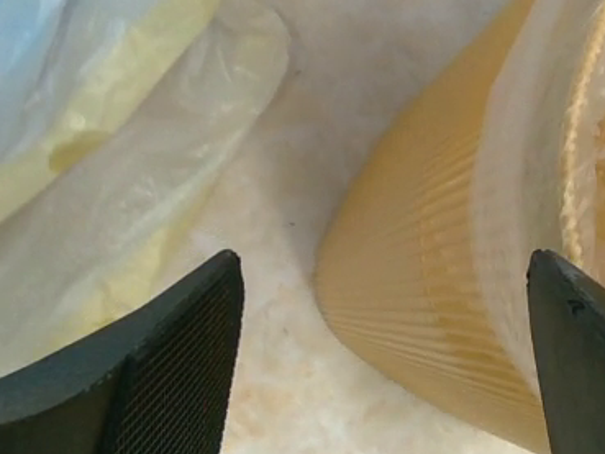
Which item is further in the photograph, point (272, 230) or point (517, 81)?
point (272, 230)

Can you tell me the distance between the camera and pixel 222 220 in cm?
43.8

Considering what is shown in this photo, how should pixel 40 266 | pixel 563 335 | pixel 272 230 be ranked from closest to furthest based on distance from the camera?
pixel 563 335
pixel 40 266
pixel 272 230

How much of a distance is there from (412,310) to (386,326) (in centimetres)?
5.0

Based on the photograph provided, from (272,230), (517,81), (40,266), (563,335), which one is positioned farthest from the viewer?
(272,230)

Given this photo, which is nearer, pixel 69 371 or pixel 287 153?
pixel 69 371

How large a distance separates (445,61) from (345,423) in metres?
0.25

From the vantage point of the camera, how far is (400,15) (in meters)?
0.48

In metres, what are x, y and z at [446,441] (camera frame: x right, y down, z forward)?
(0.093, 0.137, 0.454)

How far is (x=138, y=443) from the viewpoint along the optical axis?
0.302 feet

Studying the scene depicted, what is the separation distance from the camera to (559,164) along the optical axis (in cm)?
15.7

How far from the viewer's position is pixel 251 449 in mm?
426

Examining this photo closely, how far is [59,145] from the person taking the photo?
33.8 cm

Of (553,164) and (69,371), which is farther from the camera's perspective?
(553,164)

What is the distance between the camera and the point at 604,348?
0.310ft

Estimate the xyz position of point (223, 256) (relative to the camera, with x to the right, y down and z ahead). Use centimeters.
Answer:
(-1.5, 0.6, 14.5)

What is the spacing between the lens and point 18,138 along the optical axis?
31.0cm

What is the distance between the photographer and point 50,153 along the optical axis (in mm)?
338

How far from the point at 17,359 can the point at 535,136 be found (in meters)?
0.31

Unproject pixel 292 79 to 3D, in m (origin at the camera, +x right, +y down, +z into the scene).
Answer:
(-0.005, -0.096, 0.459)

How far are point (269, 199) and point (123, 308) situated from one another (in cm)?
10.6

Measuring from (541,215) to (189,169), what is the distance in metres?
0.28

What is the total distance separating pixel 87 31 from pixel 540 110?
213mm
